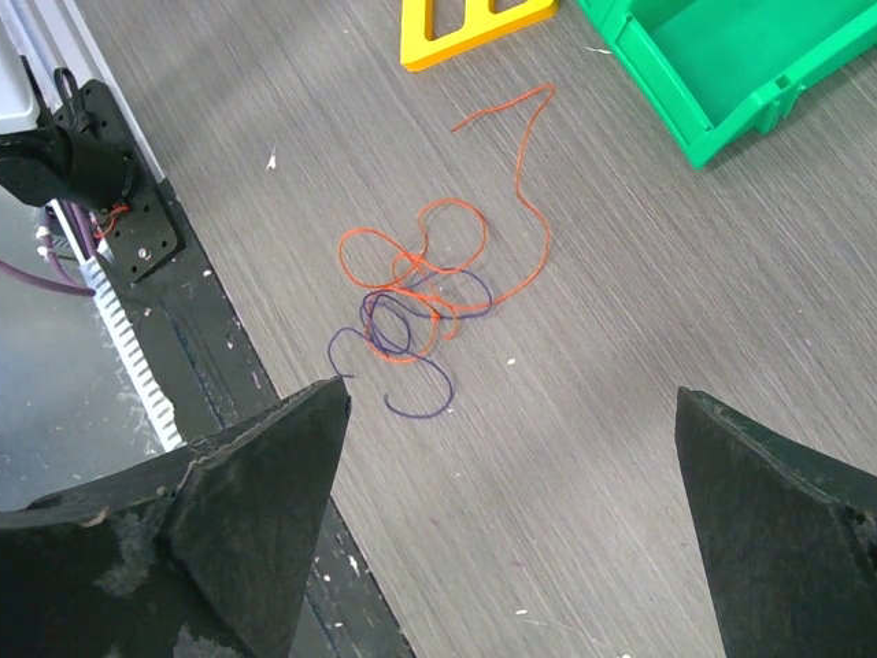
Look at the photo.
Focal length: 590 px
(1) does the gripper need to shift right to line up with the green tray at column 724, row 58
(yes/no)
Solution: yes
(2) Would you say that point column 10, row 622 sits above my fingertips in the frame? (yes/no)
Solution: no
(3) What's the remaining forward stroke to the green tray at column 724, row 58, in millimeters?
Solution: approximately 330 mm
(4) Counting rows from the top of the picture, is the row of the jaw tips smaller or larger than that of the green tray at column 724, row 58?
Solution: larger
